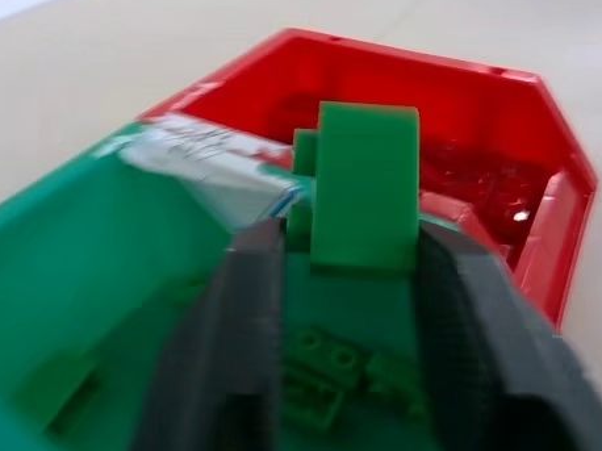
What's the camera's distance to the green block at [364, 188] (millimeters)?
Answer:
94 millimeters, roughly.
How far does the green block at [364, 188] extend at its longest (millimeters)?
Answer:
That's around 31 millimeters.
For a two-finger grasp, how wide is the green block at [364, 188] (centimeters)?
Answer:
Probably around 2 centimeters.
